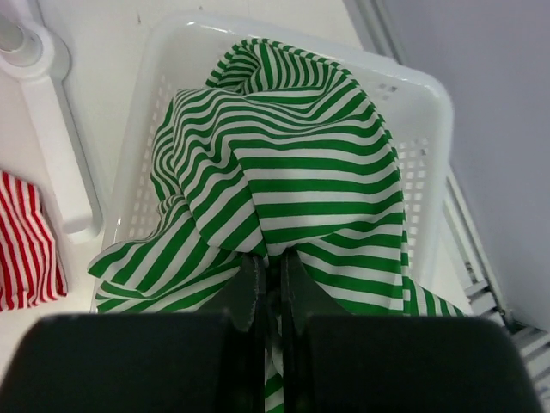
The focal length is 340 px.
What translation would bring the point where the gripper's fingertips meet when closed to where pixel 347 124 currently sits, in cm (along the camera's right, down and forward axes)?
(3.4, -5.9, 0.8)

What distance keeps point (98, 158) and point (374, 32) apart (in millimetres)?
356

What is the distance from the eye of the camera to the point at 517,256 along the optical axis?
1.378 ft

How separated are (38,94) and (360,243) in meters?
0.337

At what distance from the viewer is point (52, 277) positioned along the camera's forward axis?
0.321 metres

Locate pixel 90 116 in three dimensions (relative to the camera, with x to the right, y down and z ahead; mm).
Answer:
(-191, -95, 339)

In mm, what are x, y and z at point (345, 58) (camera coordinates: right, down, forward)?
(56, -127, 282)

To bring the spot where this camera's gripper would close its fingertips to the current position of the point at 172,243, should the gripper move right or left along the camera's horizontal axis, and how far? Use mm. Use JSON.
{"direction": "left", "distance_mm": 41}

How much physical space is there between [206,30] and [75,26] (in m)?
0.174

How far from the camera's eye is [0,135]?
0.324 meters

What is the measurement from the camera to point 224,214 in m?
0.131

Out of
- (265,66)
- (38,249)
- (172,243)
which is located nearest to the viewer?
(172,243)

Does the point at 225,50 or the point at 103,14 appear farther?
the point at 103,14

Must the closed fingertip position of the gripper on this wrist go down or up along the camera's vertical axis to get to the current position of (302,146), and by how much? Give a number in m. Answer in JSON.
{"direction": "up", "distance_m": 0.047}

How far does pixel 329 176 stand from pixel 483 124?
330 millimetres

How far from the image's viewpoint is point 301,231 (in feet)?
0.433

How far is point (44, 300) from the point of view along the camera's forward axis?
32.1 cm

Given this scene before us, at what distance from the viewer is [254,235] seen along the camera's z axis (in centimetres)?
12.8

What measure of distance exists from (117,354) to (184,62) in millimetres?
288

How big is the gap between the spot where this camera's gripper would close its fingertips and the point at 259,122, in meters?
0.059

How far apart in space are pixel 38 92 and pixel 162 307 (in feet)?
0.987

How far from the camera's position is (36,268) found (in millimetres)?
320

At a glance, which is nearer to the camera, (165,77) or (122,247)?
(122,247)

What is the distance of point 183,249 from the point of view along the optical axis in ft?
0.440

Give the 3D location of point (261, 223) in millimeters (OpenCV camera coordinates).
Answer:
(-6, 5, 128)

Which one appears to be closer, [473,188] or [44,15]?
[44,15]

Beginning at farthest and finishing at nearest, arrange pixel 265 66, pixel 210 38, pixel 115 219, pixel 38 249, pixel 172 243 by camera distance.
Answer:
pixel 38 249
pixel 210 38
pixel 115 219
pixel 265 66
pixel 172 243
